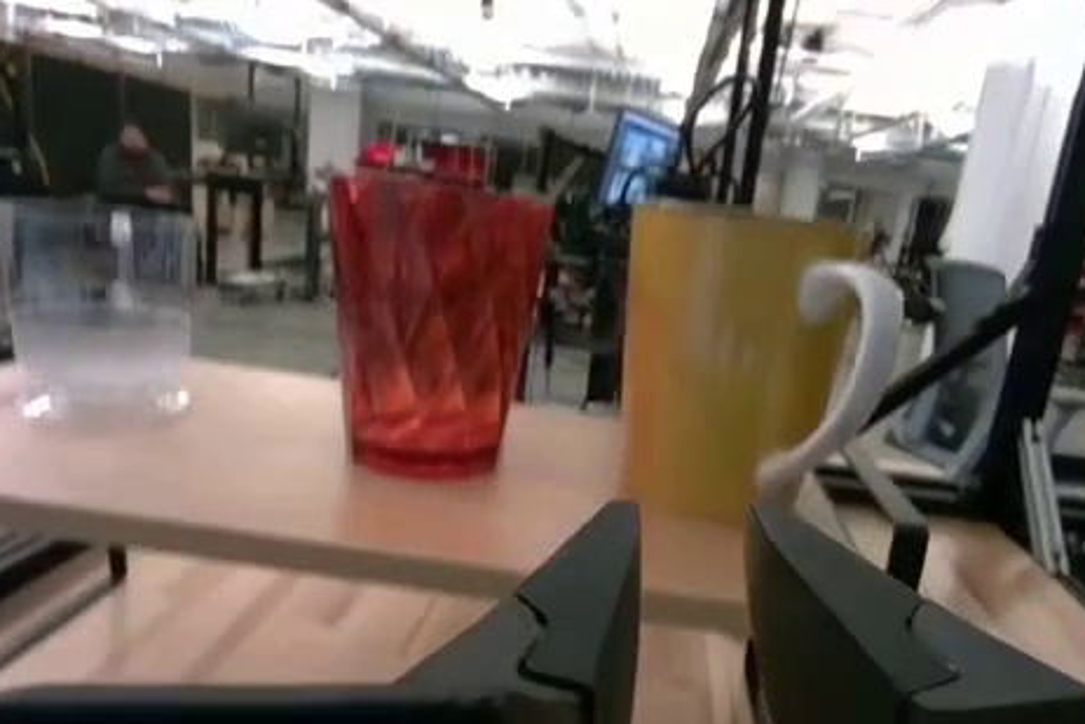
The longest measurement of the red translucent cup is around 11.5 centimeters.
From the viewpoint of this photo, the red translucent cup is 27.4 centimeters away.
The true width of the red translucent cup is 7.4 centimeters.
